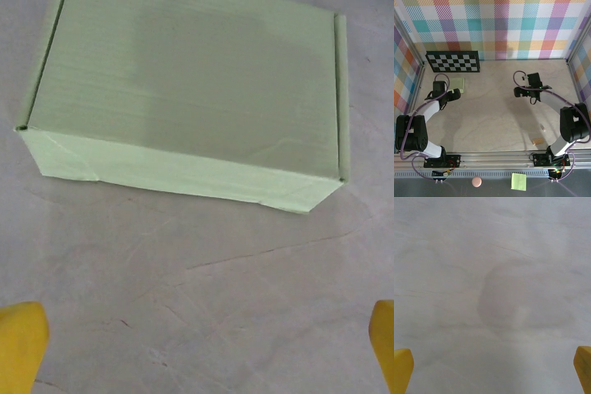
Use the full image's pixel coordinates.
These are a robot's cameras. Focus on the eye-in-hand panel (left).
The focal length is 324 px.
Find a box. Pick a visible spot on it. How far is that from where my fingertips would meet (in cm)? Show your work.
Where the fingertips would meet: pixel (208, 319), depth ≈ 9.3 cm
Box: pixel (186, 108), depth ≈ 14.6 cm
Ahead = object depth - fingertip depth = 14.6 - 9.3 = 5.3 cm
Right of the fingertips ≈ -0.9 cm
Down from the fingertips ≈ -7.6 cm
Straight-line distance = sqrt(ahead^2 + right^2 + down^2) = sqrt(5.3^2 + (-0.9)^2 + (-7.6)^2) = 9.3 cm
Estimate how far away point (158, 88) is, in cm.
14.6
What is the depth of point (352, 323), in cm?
17.7
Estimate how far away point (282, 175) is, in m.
0.15
